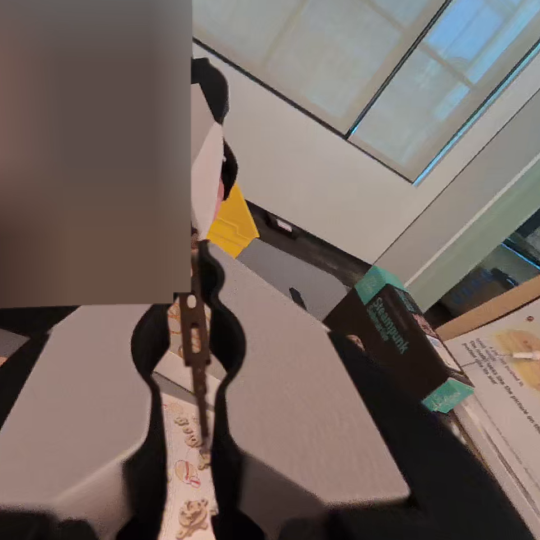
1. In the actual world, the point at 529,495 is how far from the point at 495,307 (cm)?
21.0 cm.
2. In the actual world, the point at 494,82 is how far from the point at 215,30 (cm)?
196.1 cm.
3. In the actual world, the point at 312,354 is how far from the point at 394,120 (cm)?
356.0 cm.
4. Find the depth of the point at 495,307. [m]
0.571 m.
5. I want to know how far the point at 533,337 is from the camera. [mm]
524 mm.
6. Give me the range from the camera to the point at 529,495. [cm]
42.9 cm.
